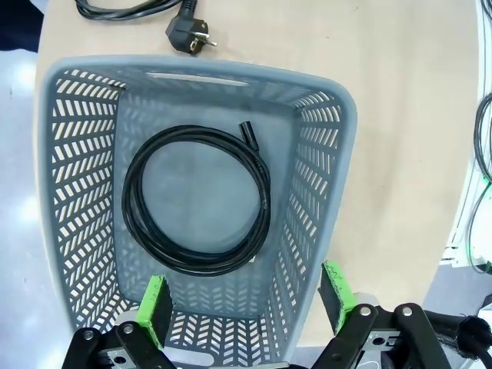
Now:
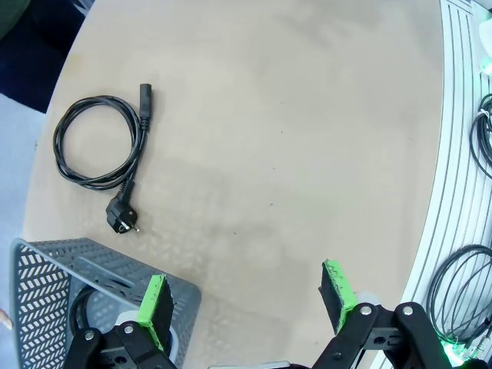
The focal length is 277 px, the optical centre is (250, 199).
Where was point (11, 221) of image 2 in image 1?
out of view
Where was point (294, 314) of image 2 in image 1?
[399, 125]
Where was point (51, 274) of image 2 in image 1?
[91, 138]
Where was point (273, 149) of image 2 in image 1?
out of view
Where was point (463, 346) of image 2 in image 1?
out of view
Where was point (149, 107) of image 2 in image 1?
out of view
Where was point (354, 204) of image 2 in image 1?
[427, 15]
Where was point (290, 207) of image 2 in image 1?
[376, 12]
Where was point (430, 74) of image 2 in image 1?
out of view
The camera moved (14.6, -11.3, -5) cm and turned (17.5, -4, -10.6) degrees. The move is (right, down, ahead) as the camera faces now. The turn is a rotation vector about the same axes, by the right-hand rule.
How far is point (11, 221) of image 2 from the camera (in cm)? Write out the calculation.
Same point in image 1: out of view, so can't triangulate
Estimated depth ≈ 126.4 cm
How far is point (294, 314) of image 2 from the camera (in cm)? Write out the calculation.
Same point in image 1: (399, 125)
Lens distortion: too large to triangulate
Estimated depth ≈ 33.4 cm
